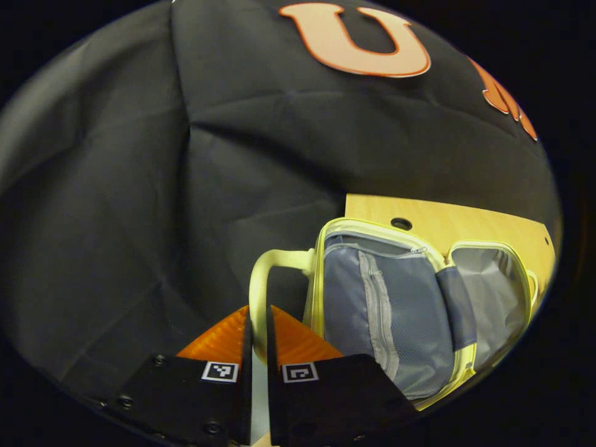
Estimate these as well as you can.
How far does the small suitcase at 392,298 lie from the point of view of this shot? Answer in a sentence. Its depth is about 15.1 centimeters.
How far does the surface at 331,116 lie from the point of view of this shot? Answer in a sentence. Its depth is about 19.8 centimeters.
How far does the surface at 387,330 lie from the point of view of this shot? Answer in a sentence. Its depth is about 12.6 centimeters.
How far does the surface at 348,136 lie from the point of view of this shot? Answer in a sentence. Its depth is about 21.3 centimeters.
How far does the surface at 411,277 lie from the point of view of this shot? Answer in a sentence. Its depth is about 16.7 centimeters.
